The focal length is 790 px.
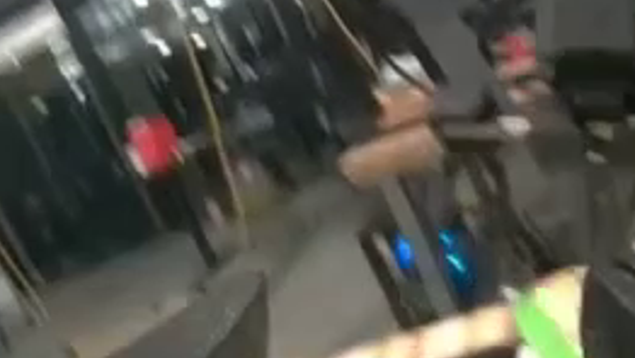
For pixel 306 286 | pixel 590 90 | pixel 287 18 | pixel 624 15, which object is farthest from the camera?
pixel 287 18

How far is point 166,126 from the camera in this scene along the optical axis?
4.624 m

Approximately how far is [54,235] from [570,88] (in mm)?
4858

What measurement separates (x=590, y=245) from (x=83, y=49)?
15.073ft

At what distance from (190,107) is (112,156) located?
56.4 centimetres

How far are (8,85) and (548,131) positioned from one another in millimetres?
4790

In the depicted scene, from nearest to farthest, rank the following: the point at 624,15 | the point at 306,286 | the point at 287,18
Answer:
the point at 624,15 → the point at 306,286 → the point at 287,18

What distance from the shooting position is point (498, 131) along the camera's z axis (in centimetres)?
42.5

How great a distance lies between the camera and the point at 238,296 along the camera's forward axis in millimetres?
94

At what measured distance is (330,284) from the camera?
3810 millimetres

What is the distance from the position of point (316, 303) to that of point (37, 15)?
2422mm

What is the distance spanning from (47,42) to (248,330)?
489.2 cm

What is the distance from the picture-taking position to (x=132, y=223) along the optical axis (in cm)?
486.6

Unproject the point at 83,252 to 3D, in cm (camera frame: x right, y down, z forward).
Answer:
(-142.7, 45.2, 492.6)

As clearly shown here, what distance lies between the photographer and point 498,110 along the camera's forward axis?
425 mm

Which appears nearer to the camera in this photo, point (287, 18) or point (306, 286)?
point (306, 286)

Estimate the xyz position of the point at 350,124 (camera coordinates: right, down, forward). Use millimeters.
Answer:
(200, -323, 4638)

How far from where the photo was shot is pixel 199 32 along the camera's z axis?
4.585 metres

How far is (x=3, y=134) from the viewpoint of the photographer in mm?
4806

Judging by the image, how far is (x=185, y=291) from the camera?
15.176ft

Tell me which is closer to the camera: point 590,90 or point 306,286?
point 590,90

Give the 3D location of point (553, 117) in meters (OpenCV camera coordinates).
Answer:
(0.119, -0.031, 0.388)
